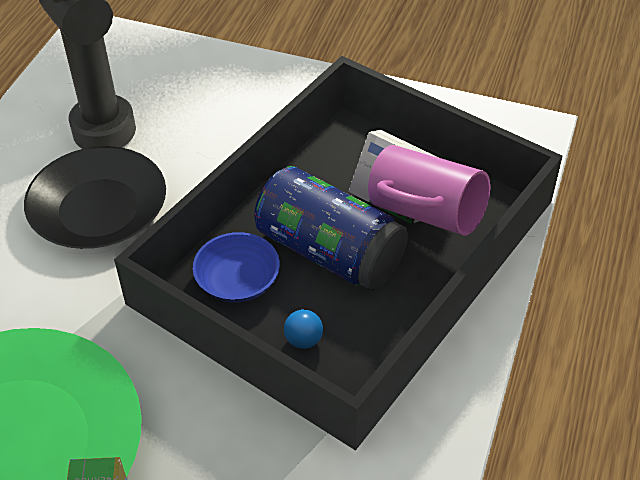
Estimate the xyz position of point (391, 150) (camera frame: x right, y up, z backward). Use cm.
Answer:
(7.6, 9.5, -106.7)

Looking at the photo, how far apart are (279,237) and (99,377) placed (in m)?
0.239

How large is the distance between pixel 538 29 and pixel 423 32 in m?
0.308

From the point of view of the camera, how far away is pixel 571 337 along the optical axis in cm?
203.1

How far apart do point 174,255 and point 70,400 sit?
196mm

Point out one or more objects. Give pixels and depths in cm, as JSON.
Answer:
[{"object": "jar", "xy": [330, 227], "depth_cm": 104.3}, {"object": "bowl", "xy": [236, 267], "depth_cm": 110.0}]

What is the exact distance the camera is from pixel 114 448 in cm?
94.8

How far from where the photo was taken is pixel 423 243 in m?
1.126

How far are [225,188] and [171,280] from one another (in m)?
0.119

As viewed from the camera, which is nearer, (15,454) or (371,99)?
(15,454)

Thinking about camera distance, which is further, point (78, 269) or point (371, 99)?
point (371, 99)

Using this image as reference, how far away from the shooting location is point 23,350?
3.355 ft

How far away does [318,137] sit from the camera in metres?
1.240

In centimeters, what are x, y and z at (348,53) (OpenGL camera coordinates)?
(7.4, 48.7, -262.8)

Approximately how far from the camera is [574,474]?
183.2 cm

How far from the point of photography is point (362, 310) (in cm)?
106.5

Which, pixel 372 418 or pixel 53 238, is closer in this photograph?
pixel 372 418

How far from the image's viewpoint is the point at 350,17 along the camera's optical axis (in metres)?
2.729
